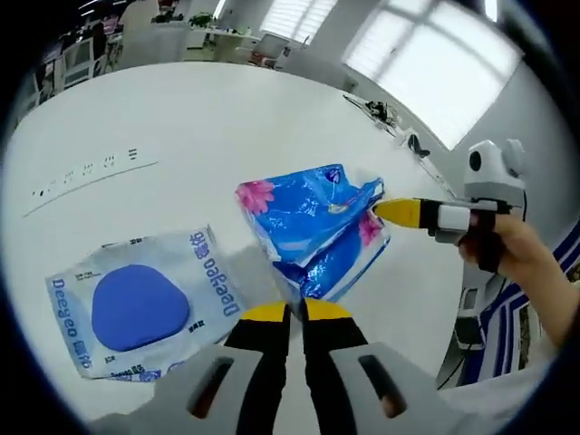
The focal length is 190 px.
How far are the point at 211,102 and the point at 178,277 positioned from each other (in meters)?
0.38

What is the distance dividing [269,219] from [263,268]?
0.10 meters

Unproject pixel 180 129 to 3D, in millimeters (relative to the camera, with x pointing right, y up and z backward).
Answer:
(-198, 147, -260)

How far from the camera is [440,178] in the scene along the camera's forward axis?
0.99 meters

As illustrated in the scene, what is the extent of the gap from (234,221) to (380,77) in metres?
2.29

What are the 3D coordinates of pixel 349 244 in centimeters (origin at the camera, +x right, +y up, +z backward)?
(4.4, -2.4, -15.3)

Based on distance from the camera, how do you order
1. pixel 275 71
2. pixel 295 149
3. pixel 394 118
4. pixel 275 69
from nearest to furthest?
pixel 295 149
pixel 275 71
pixel 394 118
pixel 275 69

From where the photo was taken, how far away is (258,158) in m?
0.30

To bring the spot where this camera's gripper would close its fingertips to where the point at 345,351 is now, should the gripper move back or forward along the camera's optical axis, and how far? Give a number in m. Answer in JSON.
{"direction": "back", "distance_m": 0.068}

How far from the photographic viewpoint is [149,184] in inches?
7.33

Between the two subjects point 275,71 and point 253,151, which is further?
point 275,71

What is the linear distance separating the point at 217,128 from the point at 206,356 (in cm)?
34.3

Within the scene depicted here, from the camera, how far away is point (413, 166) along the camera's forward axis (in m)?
0.74

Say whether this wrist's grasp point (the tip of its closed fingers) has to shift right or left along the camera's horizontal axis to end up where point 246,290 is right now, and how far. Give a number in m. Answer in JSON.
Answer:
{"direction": "left", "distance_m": 0.047}

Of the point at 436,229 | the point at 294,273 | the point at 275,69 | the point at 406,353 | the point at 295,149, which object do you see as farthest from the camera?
the point at 275,69

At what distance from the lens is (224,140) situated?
11.36 inches

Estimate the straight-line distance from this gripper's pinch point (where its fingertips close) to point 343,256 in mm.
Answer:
48

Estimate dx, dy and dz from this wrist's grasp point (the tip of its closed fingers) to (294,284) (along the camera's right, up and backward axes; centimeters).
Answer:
(0.1, 0.7, 0.9)

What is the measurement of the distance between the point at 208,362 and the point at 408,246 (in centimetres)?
40.3

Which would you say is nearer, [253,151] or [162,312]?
[162,312]

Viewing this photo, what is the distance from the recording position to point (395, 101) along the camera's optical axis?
1.55m

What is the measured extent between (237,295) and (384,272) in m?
0.23

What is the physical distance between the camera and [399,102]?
1535 mm

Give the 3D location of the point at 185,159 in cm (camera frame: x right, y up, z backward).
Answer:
(-15.8, 7.8, -23.2)

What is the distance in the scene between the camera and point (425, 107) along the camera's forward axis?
1.36 meters

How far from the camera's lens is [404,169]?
2.039ft

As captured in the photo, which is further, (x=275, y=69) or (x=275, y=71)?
(x=275, y=69)
